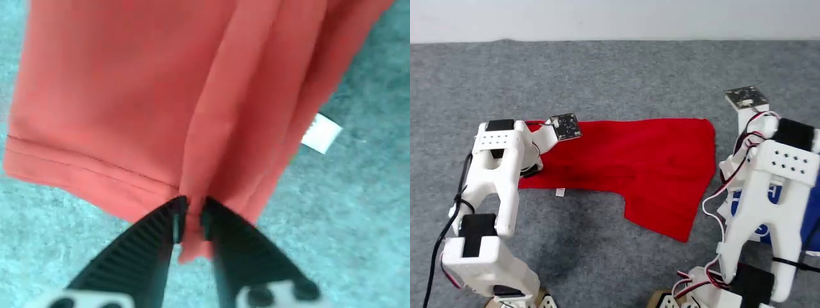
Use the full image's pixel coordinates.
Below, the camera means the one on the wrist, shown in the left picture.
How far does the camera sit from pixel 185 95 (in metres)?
0.130

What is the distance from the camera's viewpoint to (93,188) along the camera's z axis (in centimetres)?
14.7

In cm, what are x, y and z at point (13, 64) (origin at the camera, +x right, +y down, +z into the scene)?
(-9.3, -4.4, 14.1)

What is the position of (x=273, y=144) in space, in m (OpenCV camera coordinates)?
(0.030, -0.004, 0.127)

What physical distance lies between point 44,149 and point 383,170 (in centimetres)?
16.3

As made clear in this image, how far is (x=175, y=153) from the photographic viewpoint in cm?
13.7

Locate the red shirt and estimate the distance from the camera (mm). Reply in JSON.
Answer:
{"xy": [128, 83], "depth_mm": 130}

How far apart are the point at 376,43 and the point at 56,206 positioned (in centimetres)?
17.9

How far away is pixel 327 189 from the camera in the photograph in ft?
0.461

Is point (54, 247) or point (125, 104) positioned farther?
point (54, 247)

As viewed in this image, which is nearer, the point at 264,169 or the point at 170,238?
the point at 170,238

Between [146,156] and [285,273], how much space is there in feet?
0.273

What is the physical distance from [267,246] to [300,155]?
5.8 centimetres

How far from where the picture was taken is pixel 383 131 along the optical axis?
12.8 cm

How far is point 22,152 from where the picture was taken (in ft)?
0.487

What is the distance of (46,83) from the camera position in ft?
0.440

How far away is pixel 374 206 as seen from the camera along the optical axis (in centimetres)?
14.0

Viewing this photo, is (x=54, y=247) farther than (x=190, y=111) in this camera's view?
Yes
